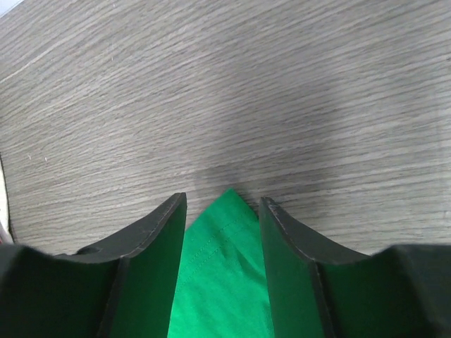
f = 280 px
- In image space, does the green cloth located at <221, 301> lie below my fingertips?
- Yes.
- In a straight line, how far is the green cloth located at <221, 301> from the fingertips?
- 7.0 cm.
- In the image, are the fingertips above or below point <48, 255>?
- Above.
